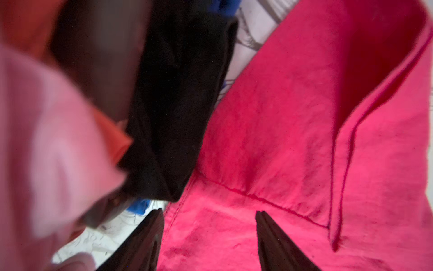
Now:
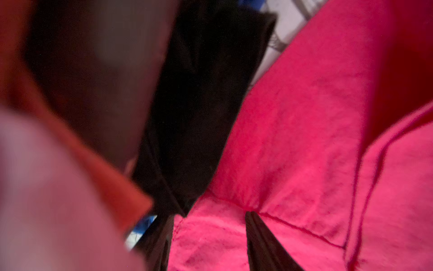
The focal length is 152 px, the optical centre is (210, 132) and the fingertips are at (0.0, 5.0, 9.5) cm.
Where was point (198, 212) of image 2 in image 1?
[191, 194]
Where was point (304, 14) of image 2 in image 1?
[275, 19]
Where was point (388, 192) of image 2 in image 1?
[362, 171]
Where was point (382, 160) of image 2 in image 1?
[353, 141]
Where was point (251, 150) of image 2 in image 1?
[235, 137]
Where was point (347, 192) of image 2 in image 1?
[326, 173]
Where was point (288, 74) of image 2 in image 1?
[264, 69]
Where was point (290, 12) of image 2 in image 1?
[262, 18]
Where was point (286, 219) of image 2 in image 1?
[272, 200]
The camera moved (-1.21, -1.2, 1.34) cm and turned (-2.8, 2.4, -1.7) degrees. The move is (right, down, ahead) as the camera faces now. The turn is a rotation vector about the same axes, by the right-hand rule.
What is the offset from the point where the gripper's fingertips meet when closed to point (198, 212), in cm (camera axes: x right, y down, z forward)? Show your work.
Match in image 1: (191, 194)
Lens distortion: small
Corrected for the turn = (191, 194) rotated by (2.8, -2.4, 1.7) degrees = (183, 185)
Disparity in y = 185 - 212 = -27 px
Pixels from centre = 185 - 132 = 53 px
Depth = (focal length * move down - pixels from centre * move ahead) / disparity = (152 * (-1.2) - 53 * 1.34) / (-27) = (-182.4 - 71.02) / (-27) = -253.42 / (-27) = 9.4 cm
Right of the camera ≈ -0.8 cm
Down from the camera ≈ 4.6 cm
From the fingertips = (right, down, depth) - fingertips = (-0.8, 4.6, 9.4) - (0.0, 5.0, 9.5) = (-0.8, -0.4, -0.1) cm
Between the fingers? yes
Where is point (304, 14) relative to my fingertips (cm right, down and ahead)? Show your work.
Match in image 1: (275, 19)
Lens distortion: small
Corrected for the turn = (275, 19) rotated by (2.8, -2.4, 1.7) degrees = (273, 11)
Disparity in x = 273 - 304 = -31 px
Pixels from centre = 273 - 210 = 63 px
Depth = (focal length * move right - pixels from centre * move ahead) / disparity = (152 * (-1.21) - 63 * 1.34) / (-31) = (-183.92 - 84.42) / (-31) = -268.34 / (-31) = 8.7 cm
Right of the camera ≈ 5.4 cm
Down from the camera ≈ -6.3 cm
From the fingertips = (right, down, depth) - fingertips = (5.4, -6.3, 8.7) - (0.0, 5.0, 9.5) = (5.4, -11.3, -0.8) cm
Between the fingers? no
